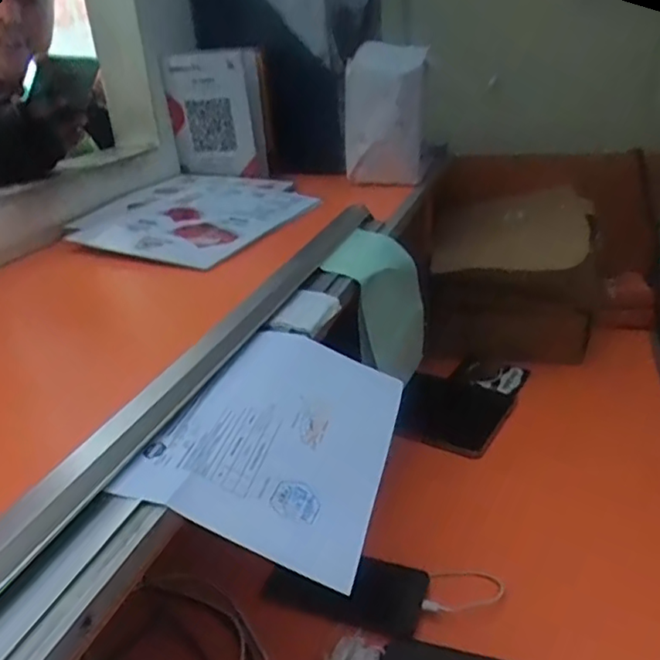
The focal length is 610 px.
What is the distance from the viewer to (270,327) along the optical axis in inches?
21.17

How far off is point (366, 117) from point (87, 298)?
535 millimetres

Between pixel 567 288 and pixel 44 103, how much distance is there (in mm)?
786

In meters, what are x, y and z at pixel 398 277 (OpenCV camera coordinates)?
(0.082, -0.062, 0.736)

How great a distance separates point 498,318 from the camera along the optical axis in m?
1.08

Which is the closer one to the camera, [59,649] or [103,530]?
[59,649]

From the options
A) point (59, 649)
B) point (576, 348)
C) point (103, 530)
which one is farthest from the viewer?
point (576, 348)

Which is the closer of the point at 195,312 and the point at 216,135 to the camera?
the point at 195,312

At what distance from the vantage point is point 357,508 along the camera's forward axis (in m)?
0.38

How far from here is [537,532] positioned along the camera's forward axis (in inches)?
35.39

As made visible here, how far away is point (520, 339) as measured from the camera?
1.15 metres

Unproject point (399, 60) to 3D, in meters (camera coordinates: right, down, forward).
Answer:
(0.103, -0.397, 0.906)

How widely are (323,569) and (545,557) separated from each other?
0.68 m

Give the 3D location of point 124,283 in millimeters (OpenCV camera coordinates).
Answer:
(-240, -54, 716)

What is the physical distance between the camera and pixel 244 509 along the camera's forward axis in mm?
356

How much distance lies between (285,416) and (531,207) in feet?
2.69

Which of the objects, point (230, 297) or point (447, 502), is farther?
point (447, 502)

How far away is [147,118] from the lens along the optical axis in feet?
3.35

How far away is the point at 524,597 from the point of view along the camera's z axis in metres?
0.93

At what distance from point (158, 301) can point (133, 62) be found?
1.617 feet

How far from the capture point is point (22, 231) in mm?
761

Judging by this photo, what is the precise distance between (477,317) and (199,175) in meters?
0.54

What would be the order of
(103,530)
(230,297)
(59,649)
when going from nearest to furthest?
(59,649)
(103,530)
(230,297)
